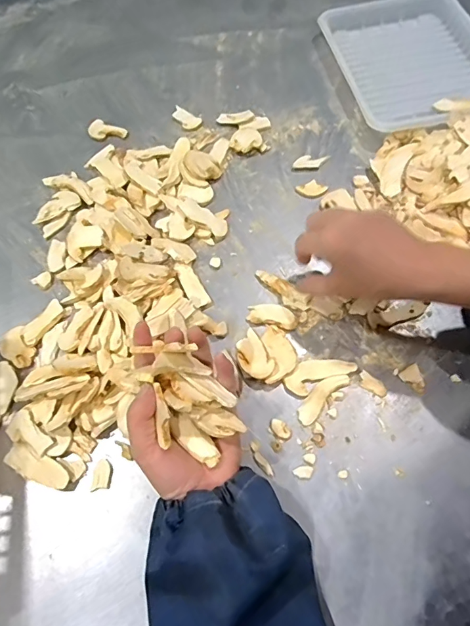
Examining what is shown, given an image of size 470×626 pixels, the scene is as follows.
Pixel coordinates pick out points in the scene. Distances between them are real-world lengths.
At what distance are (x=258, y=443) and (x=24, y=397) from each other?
21.4 centimetres

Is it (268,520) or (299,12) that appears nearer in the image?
(268,520)

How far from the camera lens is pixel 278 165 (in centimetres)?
53.8

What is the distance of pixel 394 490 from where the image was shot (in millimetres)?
360

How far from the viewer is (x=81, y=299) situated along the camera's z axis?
449 mm

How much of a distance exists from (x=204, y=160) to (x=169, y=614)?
453 millimetres

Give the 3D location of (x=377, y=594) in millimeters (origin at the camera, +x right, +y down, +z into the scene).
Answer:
(109, 215, 329)

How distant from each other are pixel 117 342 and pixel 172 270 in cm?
10.1

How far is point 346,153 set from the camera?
54.3 cm

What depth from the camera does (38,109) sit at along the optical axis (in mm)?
595

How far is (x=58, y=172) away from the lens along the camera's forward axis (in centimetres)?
54.4

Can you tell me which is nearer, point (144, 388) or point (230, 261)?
point (144, 388)

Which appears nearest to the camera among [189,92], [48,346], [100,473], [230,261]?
[100,473]

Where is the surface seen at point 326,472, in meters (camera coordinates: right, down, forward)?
(0.078, 0.136, 0.367)

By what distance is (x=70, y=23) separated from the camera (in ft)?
2.27

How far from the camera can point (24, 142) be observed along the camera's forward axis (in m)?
0.57

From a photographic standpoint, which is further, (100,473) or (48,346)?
(48,346)

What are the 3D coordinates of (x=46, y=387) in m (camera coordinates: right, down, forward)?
(-0.171, 0.068, 0.391)

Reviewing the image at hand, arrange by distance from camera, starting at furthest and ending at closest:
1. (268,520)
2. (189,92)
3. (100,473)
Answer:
(189,92)
(100,473)
(268,520)

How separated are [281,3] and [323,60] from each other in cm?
16.8

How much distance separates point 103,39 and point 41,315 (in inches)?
19.05

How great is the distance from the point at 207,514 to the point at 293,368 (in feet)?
0.53

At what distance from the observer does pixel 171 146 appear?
0.56 meters
